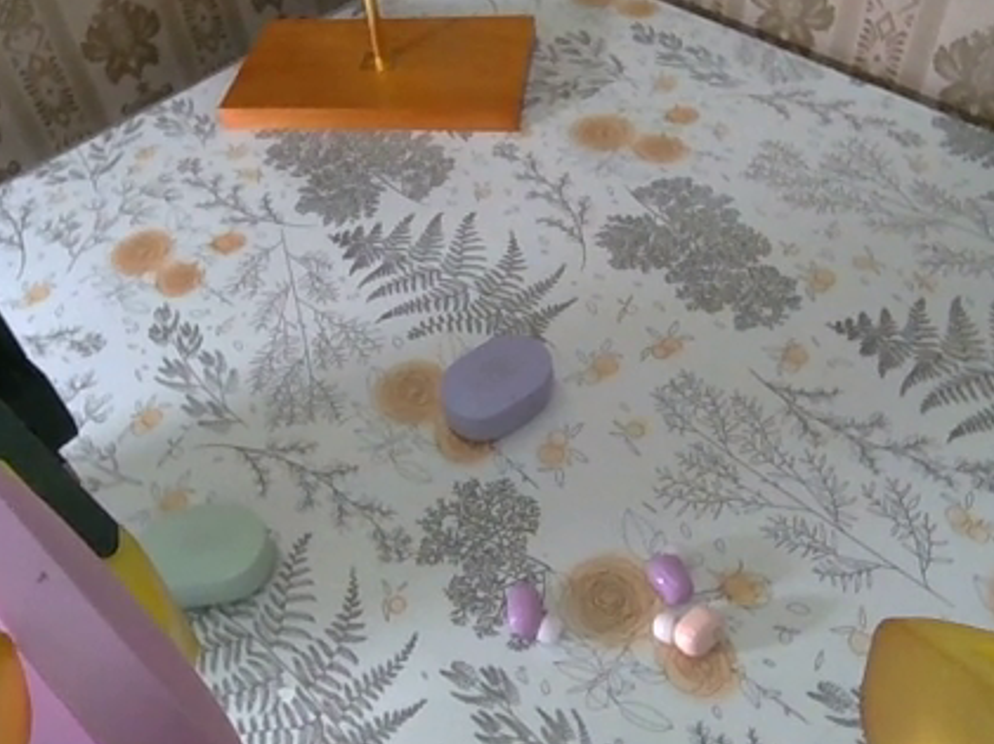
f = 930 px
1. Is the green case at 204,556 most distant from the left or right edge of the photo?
right
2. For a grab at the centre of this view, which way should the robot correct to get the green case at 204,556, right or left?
left
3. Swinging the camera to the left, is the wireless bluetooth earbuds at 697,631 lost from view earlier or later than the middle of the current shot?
earlier
